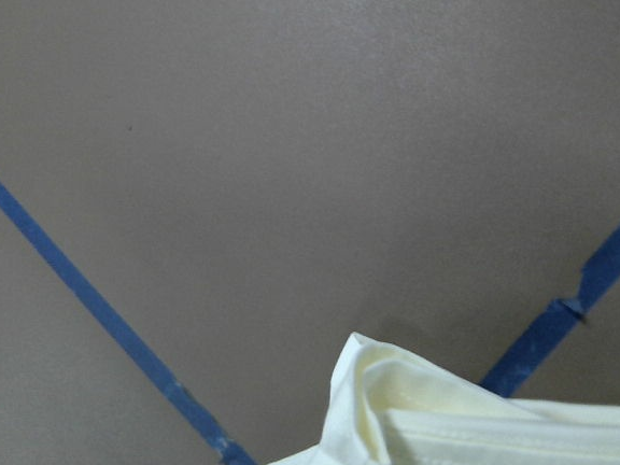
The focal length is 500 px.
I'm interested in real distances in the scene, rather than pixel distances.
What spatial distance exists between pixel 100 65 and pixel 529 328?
0.729 feet

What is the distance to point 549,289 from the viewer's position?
0.163 m

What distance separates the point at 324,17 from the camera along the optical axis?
0.654 feet

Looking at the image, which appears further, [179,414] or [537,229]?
[179,414]

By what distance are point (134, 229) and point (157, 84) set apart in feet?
0.222

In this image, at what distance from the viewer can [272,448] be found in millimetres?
198

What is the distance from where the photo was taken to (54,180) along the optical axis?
250mm

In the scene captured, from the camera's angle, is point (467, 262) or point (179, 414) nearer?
point (467, 262)

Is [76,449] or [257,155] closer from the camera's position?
[257,155]

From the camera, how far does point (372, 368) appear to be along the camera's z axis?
0.169 metres

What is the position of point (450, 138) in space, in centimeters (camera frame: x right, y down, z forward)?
(5.1, -3.4, 17.8)

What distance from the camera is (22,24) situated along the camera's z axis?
0.265m

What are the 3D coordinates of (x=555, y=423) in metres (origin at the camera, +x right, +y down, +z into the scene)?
(0.075, 0.058, 0.150)

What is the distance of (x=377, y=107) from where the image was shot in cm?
18.9

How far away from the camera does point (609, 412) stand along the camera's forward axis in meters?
0.151

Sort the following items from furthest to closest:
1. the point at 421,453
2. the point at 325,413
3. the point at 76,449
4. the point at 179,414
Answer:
the point at 76,449, the point at 179,414, the point at 325,413, the point at 421,453

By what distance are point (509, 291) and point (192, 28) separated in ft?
0.568

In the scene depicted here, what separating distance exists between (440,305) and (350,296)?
3.4cm

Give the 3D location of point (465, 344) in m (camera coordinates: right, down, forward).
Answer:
(0.054, 0.039, 0.172)

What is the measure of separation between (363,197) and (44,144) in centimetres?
17.1

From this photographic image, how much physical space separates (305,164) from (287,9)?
66 mm

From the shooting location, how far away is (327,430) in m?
0.170

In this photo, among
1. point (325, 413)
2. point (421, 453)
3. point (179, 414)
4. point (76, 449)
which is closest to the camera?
point (421, 453)
